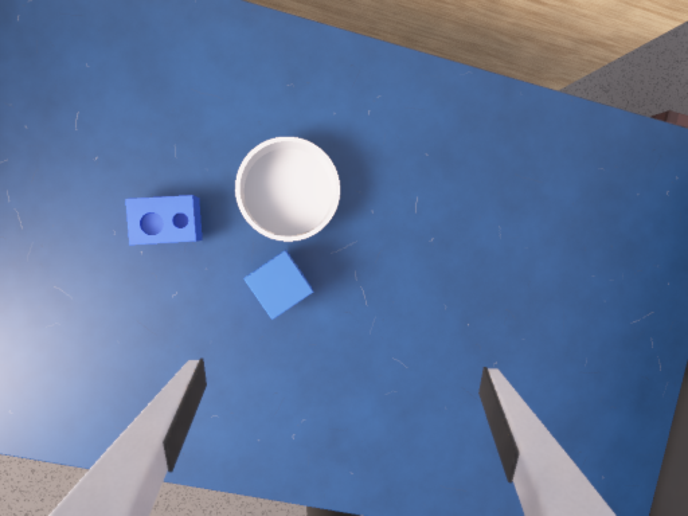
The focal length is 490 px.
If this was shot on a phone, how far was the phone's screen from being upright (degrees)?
83°
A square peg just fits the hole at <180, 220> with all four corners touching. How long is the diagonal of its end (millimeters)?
16 mm
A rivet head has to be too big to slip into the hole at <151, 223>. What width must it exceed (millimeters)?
23 mm
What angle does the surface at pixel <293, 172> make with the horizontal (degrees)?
0°
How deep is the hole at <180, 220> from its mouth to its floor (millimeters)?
12 mm
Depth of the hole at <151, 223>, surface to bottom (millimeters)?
8 mm
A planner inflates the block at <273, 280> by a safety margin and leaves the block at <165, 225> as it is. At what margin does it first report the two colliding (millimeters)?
61 mm
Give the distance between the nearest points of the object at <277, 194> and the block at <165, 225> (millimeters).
42 mm
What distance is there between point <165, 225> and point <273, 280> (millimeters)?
121 mm
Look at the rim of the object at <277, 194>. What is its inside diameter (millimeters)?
97 mm
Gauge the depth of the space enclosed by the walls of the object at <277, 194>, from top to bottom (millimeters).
33 mm
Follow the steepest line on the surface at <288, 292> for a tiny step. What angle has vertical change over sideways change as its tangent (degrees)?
0°
